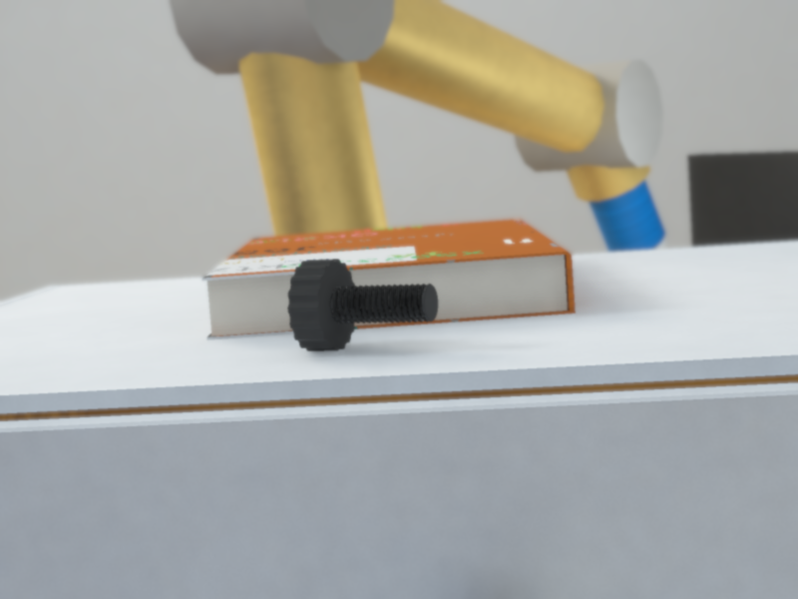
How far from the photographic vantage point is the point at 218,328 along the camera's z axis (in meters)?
0.490

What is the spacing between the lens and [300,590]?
0.390 meters

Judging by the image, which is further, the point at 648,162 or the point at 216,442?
the point at 648,162

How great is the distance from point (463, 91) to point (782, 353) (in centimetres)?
72.0

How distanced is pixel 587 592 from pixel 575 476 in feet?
0.105

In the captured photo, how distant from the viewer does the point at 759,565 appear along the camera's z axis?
1.227ft

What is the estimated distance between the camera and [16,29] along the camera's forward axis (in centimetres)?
461.9

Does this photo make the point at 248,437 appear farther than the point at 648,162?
No

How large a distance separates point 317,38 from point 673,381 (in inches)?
12.71

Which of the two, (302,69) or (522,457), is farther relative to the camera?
(302,69)

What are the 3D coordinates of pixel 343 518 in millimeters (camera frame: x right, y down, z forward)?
(-15, 60, 386)

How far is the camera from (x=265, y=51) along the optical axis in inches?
35.18

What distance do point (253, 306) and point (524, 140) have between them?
2.850ft

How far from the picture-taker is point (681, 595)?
1.238 feet

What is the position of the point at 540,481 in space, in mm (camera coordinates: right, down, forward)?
(38, 49, 378)

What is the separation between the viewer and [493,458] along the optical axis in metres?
0.379

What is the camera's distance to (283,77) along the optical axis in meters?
0.897

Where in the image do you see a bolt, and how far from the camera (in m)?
(344, 303), 0.436 m
